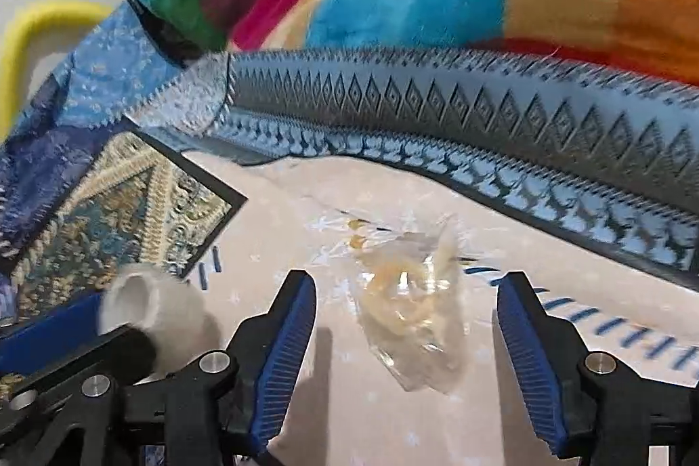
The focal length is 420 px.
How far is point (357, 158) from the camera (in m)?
0.248
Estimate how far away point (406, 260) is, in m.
0.144
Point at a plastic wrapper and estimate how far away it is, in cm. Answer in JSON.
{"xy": [408, 280], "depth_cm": 13.9}
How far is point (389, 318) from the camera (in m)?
0.134
